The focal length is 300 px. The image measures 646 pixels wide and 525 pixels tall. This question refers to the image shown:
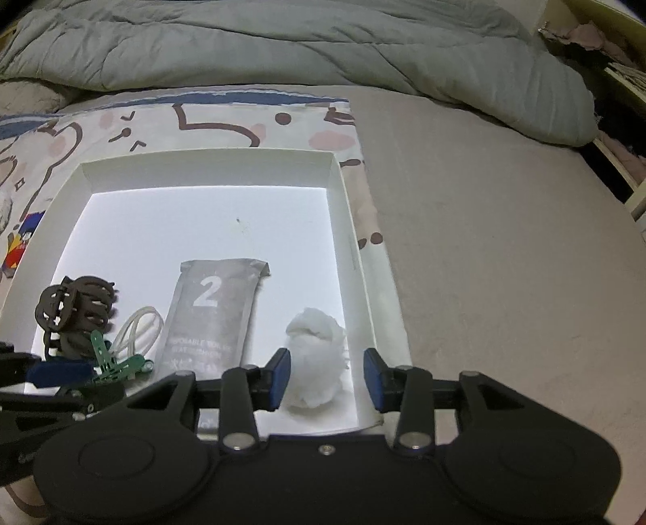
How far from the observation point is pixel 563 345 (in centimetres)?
28.9

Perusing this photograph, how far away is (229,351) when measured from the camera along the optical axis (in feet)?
0.648

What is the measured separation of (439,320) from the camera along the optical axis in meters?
0.286

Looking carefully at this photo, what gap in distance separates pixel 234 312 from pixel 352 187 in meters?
0.190

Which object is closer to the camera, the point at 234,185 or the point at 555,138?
the point at 234,185

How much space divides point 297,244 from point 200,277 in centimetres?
10.1

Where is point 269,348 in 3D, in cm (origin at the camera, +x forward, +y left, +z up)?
(23.0, 4.8, -5.4)

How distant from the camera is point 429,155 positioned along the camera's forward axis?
455 mm

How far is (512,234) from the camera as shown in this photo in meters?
0.383

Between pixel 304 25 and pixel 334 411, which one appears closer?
pixel 334 411

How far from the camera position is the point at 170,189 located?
0.303m

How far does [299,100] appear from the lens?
0.439 m

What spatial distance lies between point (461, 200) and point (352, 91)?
343 mm

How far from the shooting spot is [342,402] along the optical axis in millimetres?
214

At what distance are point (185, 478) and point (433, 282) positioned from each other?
30.6 centimetres

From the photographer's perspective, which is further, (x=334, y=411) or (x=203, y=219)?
(x=203, y=219)

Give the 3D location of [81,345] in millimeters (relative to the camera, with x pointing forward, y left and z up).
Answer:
(164, 186, -49)

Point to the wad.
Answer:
(317, 355)
